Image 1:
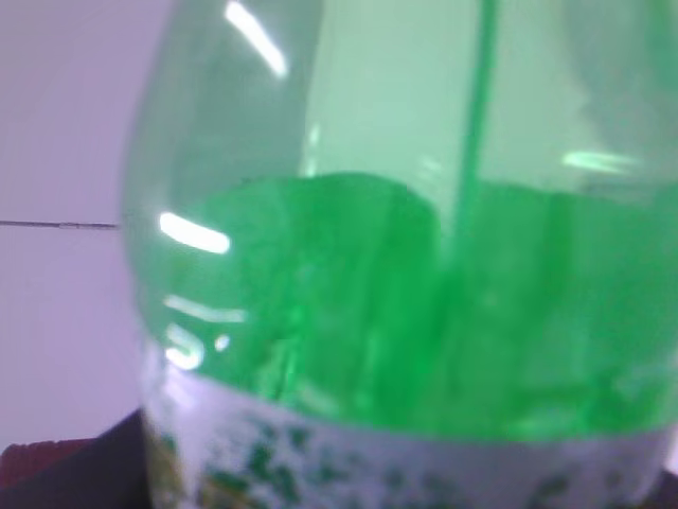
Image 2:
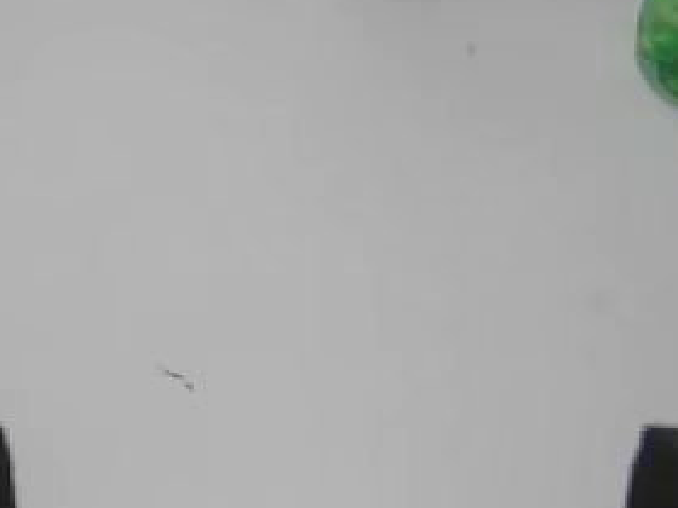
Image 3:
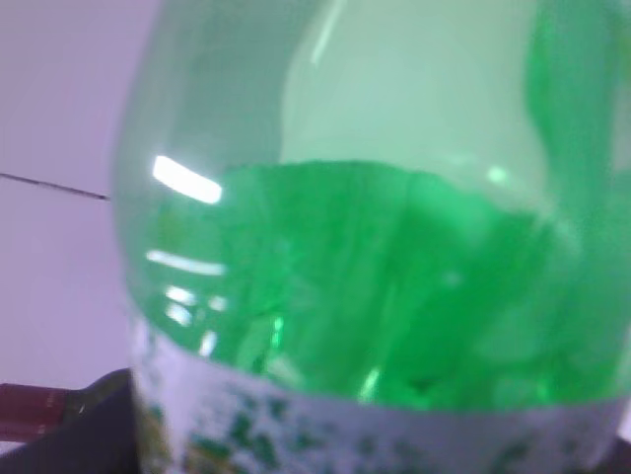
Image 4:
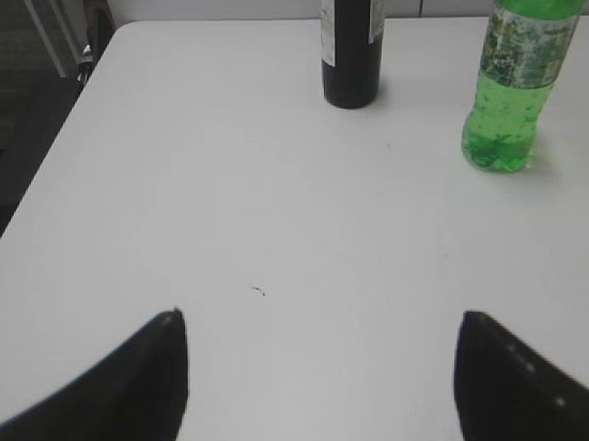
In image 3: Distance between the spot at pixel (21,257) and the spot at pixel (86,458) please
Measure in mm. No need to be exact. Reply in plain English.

The real-world distance between the spot at pixel (21,257) and the spot at pixel (86,458) is approximately 361 mm.

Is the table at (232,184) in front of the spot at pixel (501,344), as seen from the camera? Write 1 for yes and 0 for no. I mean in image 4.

0

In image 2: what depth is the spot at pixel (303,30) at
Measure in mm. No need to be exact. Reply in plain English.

The range from the camera to the spot at pixel (303,30) is 491 mm.

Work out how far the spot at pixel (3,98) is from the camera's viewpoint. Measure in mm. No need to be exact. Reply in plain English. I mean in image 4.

The spot at pixel (3,98) has a depth from the camera of 1753 mm.

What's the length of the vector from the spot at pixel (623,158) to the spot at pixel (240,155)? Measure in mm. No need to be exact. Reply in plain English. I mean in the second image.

The Euclidean distance from the spot at pixel (623,158) to the spot at pixel (240,155) measures 143 mm.

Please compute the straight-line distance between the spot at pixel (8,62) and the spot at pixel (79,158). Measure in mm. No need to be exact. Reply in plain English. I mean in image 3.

The spot at pixel (8,62) and the spot at pixel (79,158) sit about 75 mm from each other.

